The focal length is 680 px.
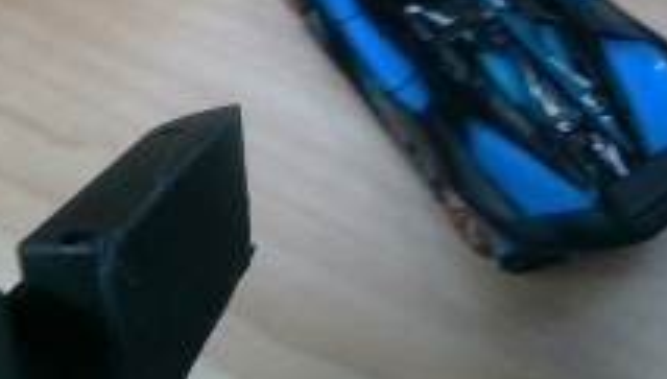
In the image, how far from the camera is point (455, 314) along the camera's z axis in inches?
6.38

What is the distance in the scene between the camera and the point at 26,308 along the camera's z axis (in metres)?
0.070

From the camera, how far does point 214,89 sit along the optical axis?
20.0cm

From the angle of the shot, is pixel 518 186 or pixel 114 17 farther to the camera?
pixel 114 17

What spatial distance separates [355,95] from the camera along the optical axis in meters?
0.192

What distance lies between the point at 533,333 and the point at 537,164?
4.1 centimetres

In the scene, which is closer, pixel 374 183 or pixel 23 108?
pixel 374 183

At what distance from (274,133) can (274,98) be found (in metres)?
0.011

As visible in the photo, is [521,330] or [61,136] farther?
[61,136]

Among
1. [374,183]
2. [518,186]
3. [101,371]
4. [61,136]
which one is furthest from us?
[61,136]

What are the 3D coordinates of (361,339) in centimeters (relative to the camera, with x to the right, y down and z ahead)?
(0.7, 3.5, 16.4)

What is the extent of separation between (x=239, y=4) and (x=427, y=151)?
3.49 inches

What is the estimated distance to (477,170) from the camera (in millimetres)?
147

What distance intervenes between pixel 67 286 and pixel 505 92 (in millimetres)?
108

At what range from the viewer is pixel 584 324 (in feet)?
0.510

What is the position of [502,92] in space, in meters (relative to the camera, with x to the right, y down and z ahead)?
(0.039, -0.022, 0.151)

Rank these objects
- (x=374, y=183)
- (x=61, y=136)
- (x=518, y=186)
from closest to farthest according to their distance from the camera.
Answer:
1. (x=518, y=186)
2. (x=374, y=183)
3. (x=61, y=136)

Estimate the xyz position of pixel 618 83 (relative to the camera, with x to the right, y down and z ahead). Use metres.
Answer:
(0.065, -0.024, 0.146)

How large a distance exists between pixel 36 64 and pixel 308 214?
0.099 meters

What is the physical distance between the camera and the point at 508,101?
150mm

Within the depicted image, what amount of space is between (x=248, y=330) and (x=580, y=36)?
0.105 meters

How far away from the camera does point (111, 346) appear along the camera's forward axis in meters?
0.070

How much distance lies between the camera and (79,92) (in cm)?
20.8
